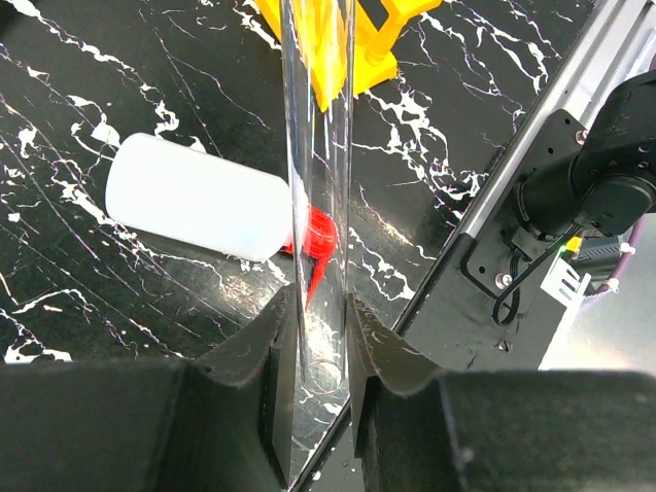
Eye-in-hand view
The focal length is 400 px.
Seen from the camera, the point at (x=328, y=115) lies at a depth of 11 cm.
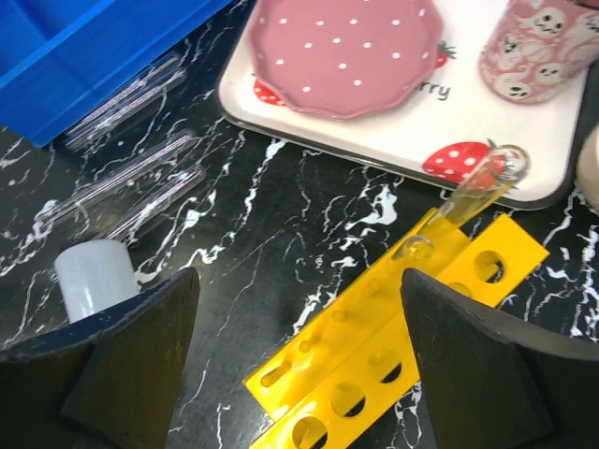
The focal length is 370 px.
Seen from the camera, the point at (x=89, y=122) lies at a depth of 40 cm.
